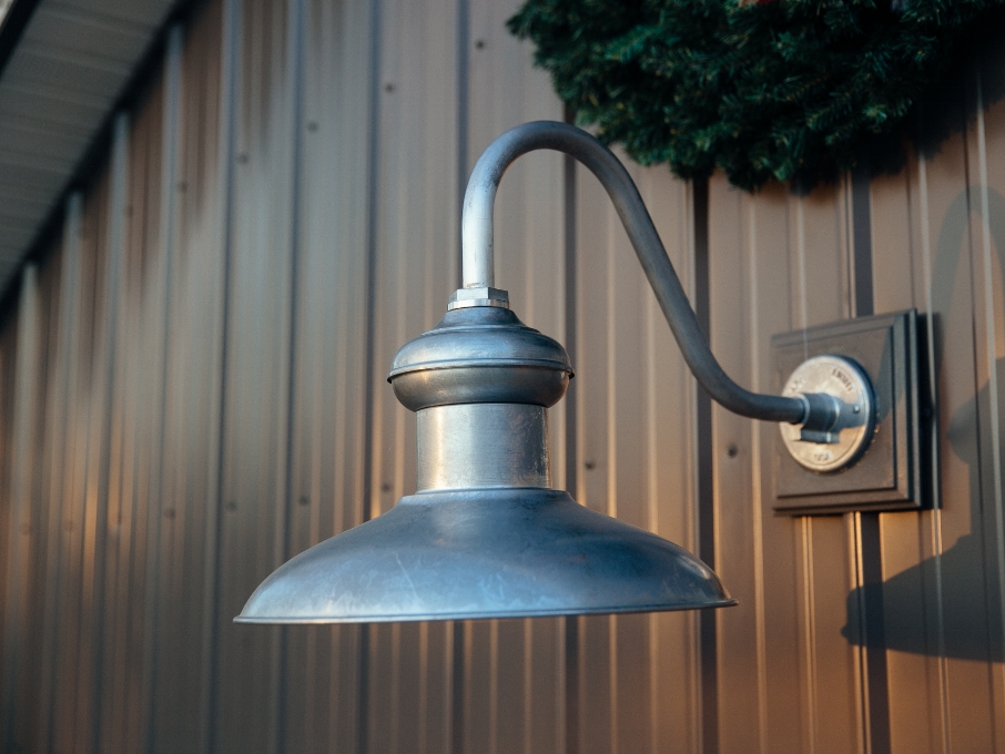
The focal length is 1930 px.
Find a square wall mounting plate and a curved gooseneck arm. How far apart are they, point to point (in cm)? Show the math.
Square wall mounting plate: at (893, 419), depth ≈ 197.1 cm
Curved gooseneck arm: at (643, 250), depth ≈ 162.5 cm
Difference in the image plane ≈ 31.1 cm
Depth difference = 197.1 − 162.5 = 34.6 cm
Distance = √(difference in the image plane² + depth difference²) = √(31.1² + 34.6²) = 46.5 cm
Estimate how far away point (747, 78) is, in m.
1.981
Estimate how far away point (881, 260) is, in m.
2.046
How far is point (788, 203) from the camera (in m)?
2.156
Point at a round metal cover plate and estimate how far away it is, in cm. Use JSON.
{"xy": [848, 393], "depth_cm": 201.4}
